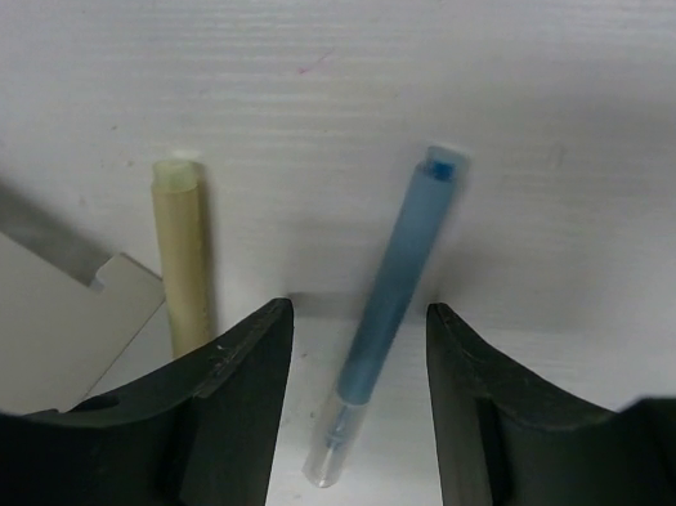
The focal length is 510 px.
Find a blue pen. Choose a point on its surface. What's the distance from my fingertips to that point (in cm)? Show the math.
Where the fingertips would meet: pixel (356, 311), depth ≈ 14.9 cm
Blue pen: pixel (433, 187), depth ≈ 12.9 cm
Forward = object depth - fingertip depth = 12.9 - 14.9 = -2.0 cm
Right of the fingertips ≈ 2.0 cm
Down from the fingertips ≈ -3.4 cm
Distance = √(forward² + right² + down²) = √((-2.0)² + 2.0² + (-3.4)²) = 4.4 cm
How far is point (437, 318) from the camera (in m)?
0.129
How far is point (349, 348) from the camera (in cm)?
15.6
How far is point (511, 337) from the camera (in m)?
0.151
